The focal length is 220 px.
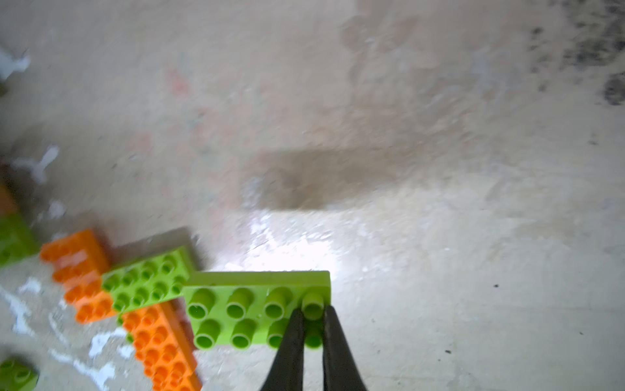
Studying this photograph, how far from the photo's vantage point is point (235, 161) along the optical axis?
158 millimetres

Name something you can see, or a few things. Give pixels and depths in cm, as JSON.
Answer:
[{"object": "lime plate", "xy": [243, 304], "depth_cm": 9.2}]

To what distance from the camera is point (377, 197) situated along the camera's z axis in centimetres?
15.9

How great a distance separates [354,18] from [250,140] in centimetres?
9.8

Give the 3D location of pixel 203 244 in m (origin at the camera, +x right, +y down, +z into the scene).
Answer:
(-0.085, 0.037, 0.174)

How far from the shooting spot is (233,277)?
3.94 inches

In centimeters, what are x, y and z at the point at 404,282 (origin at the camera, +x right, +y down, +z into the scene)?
(7.3, 6.4, 17.2)

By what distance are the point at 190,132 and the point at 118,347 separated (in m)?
0.198

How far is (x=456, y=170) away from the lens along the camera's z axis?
153 mm

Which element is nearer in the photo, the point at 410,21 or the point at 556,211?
the point at 410,21

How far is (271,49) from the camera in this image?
0.142 meters

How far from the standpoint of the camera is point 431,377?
0.190 meters

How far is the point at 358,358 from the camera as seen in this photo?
7.44 inches

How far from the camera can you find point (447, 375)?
189mm

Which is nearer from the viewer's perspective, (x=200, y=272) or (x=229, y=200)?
(x=200, y=272)

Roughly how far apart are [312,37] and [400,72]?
6.0 centimetres

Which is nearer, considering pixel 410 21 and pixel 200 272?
pixel 200 272

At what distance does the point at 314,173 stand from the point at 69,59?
18.2cm
